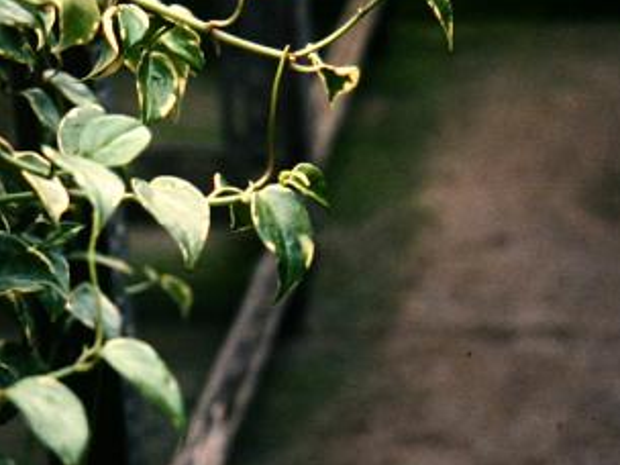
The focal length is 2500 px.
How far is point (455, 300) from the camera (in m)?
2.859
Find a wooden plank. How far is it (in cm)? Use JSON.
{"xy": [209, 433], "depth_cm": 229.8}
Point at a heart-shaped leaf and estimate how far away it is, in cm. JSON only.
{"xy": [54, 417], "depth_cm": 114.0}
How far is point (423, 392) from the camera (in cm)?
260.7
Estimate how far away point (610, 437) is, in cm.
245.3
